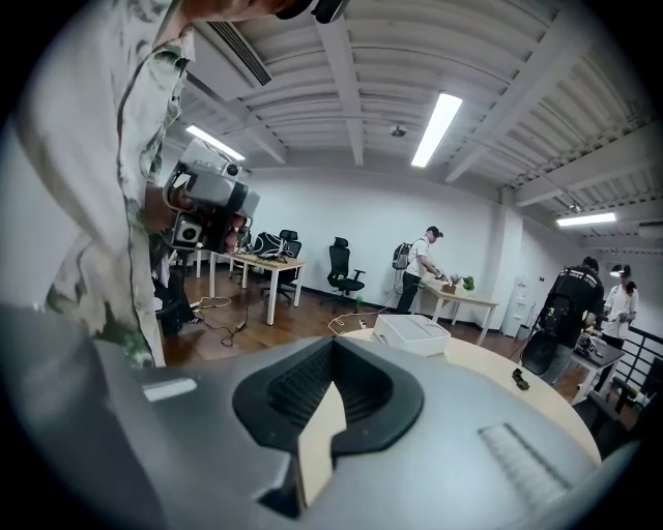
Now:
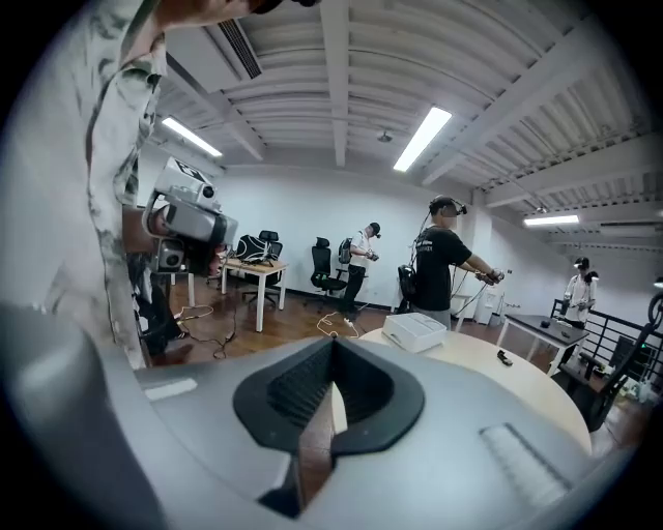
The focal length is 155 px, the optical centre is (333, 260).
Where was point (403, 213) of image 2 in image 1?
[426, 213]
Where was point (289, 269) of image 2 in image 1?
[306, 268]
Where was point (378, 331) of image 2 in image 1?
[369, 332]
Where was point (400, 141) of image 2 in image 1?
[414, 135]
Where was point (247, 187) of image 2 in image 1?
[270, 189]
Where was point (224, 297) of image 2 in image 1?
[244, 291]
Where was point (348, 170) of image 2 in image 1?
[367, 169]
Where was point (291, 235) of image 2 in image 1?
[310, 235]
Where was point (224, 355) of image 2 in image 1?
[231, 343]
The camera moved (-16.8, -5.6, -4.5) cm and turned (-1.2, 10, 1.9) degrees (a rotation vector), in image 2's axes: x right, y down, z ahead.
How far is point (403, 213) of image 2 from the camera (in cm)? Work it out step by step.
Same point in image 1: (426, 213)
Lens distortion: too large to triangulate
Depth by eye: about 286.2 cm
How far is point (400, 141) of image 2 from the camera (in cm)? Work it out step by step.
Same point in image 1: (414, 135)
Lens distortion: too large to triangulate
Depth by eye: about 206.5 cm
